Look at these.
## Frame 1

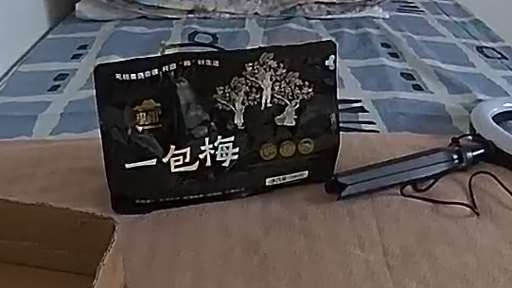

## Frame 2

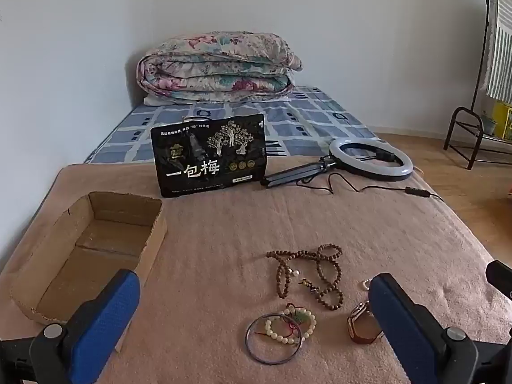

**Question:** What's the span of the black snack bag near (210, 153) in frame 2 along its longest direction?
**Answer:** Approximately 9 inches.

